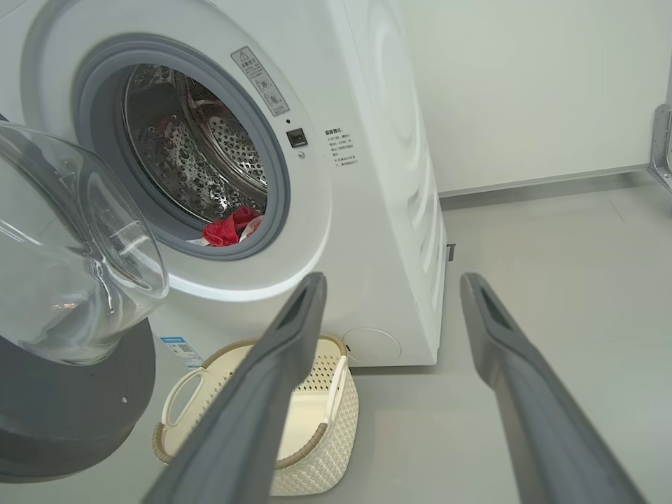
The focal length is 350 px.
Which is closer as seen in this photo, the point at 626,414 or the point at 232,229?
the point at 626,414

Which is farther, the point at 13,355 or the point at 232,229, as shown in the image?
the point at 232,229

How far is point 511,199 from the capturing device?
104.8cm

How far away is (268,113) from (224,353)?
433mm

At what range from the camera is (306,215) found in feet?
1.67

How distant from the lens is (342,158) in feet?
1.40

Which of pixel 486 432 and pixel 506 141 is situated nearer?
pixel 486 432

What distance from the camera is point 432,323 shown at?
0.60 m

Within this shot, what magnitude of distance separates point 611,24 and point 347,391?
954 mm

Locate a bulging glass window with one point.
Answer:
[36, 237]

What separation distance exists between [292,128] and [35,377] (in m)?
0.35

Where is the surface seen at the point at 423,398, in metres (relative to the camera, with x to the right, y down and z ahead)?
(0.152, 0.257, 0.570)

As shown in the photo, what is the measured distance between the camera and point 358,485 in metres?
0.48

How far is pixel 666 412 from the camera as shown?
1.297ft

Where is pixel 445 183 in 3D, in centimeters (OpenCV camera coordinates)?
(33.1, -21.0, 103.1)

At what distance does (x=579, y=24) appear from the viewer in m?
0.73

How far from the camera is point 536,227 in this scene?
2.886ft

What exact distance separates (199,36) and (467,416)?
0.63 meters
